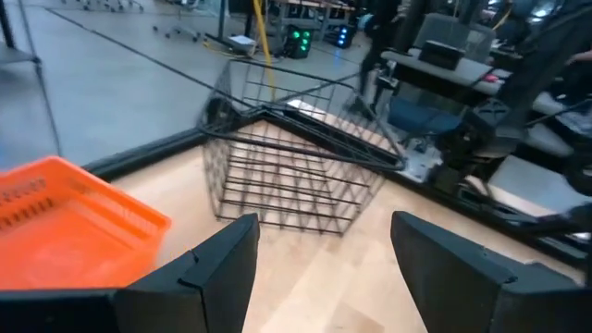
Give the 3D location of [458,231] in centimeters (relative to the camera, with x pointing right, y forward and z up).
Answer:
(23.7, 44.2, -9.2)

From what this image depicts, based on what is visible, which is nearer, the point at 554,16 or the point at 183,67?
the point at 554,16

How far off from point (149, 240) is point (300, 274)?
0.500 feet

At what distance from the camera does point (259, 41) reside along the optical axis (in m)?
4.171

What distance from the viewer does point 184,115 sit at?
2316 millimetres

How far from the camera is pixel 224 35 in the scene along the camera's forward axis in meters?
4.135

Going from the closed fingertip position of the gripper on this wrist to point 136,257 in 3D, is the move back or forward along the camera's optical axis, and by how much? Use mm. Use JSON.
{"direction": "forward", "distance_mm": 124}

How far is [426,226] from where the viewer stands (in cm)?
9.0

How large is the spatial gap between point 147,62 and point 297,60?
6.837 ft

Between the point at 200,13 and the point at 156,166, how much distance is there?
516.1 cm

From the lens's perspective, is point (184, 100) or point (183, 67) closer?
point (184, 100)

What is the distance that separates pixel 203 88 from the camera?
2833mm

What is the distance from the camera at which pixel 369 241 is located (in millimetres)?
381

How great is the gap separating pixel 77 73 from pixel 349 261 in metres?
3.019

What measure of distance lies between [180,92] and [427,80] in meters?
2.355

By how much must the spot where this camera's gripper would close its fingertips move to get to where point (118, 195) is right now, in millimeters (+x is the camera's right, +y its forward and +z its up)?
(-176, 165, -5)

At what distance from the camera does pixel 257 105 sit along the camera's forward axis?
23.98 inches

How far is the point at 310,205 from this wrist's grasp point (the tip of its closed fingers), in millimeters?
305

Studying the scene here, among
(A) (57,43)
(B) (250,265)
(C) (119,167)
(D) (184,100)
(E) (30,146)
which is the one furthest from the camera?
(A) (57,43)

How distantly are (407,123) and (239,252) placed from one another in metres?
1.800

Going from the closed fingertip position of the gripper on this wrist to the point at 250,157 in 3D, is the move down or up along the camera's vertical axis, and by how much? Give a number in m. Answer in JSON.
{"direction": "up", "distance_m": 0.038}

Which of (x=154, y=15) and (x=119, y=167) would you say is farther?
(x=154, y=15)

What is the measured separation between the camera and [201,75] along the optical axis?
3.092 m

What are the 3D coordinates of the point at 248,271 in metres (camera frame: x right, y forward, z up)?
(-0.015, 0.090, -0.031)

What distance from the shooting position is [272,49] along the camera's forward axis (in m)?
4.351

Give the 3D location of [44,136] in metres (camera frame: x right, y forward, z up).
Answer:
(-1.477, 1.726, 0.194)

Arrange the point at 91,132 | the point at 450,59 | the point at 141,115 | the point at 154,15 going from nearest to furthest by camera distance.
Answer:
the point at 450,59 → the point at 91,132 → the point at 141,115 → the point at 154,15
